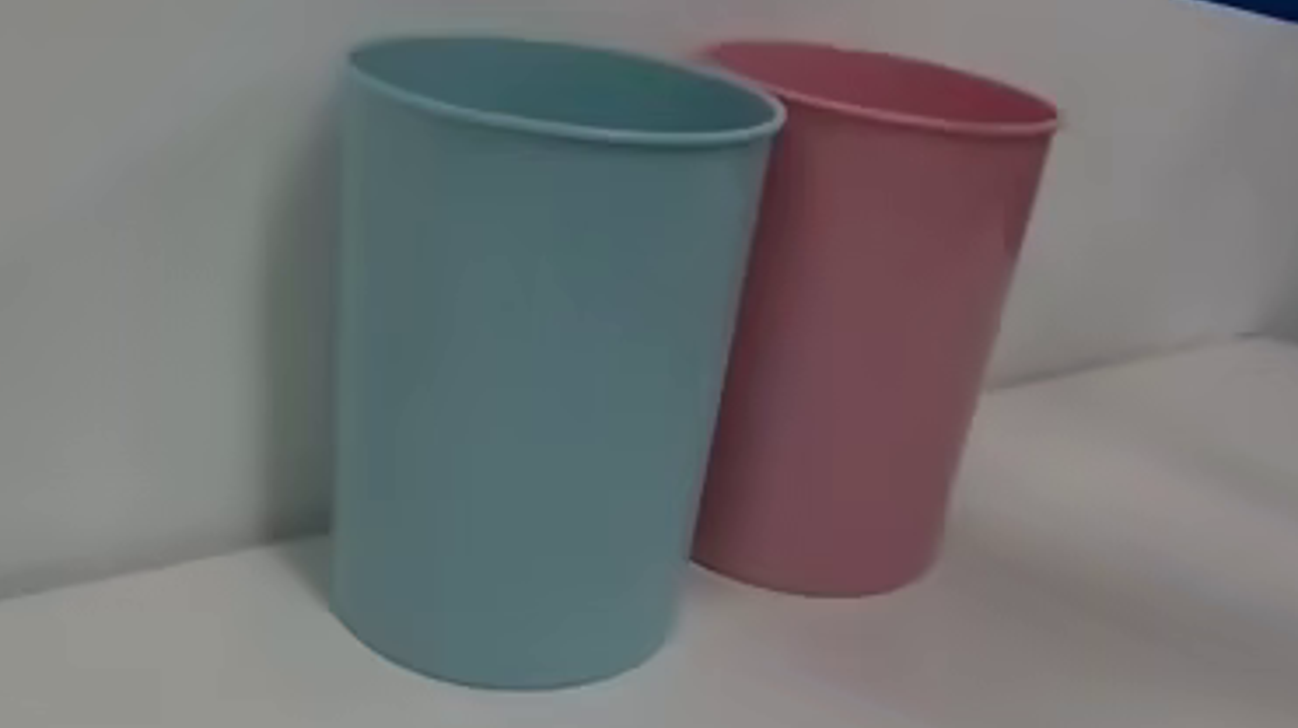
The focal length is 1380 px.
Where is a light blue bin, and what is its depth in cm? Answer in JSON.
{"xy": [533, 299], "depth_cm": 45.2}
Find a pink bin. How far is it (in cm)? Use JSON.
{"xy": [890, 229], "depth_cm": 54.3}
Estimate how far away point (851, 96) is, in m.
0.66
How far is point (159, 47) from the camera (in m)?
0.50
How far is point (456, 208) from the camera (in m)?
0.44
